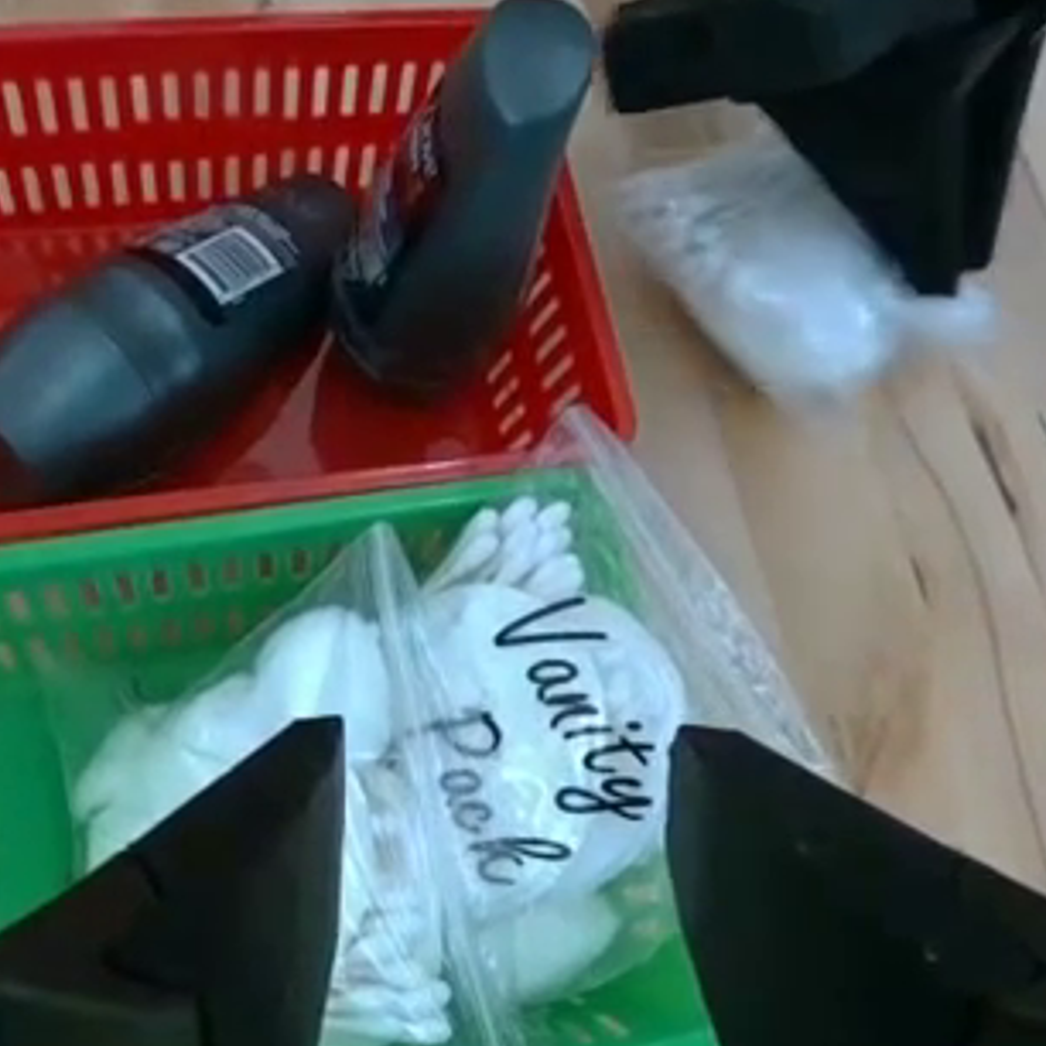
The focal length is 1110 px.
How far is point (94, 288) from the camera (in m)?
0.240
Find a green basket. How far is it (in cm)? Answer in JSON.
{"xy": [131, 599], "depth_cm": 22.6}
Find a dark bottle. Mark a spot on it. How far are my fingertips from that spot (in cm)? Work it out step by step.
Where the fingertips would meet: pixel (507, 758), depth ~ 10.9 cm
Dark bottle: pixel (435, 261), depth ~ 21.7 cm
Ahead = object depth - fingertip depth = 21.7 - 10.9 = 10.8 cm
Right of the fingertips ~ -0.3 cm
Down from the fingertips ~ -7.9 cm
Distance = sqrt(ahead**2 + right**2 + down**2) = sqrt(10.8**2 + (-0.3)**2 + (-7.9)**2) = 13.4 cm
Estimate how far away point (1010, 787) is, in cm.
28.4
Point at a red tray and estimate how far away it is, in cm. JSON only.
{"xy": [32, 138], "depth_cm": 25.8}
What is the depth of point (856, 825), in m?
0.080
